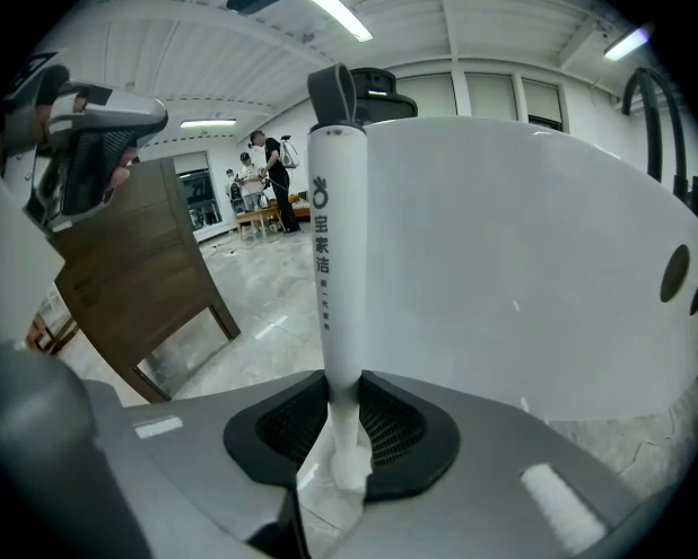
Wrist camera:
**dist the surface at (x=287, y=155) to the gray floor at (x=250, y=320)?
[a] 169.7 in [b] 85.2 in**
[b]

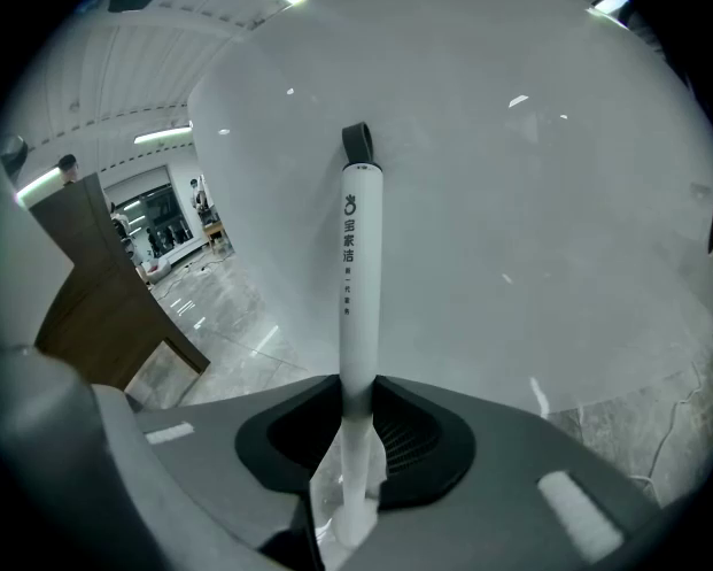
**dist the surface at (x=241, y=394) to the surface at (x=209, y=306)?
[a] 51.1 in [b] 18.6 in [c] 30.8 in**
[c]

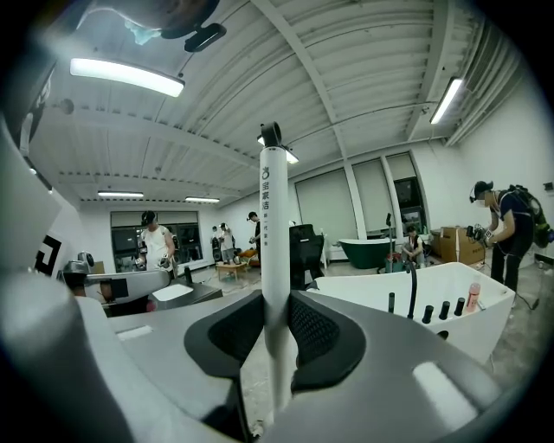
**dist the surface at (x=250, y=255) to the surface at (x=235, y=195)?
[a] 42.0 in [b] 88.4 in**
[b]

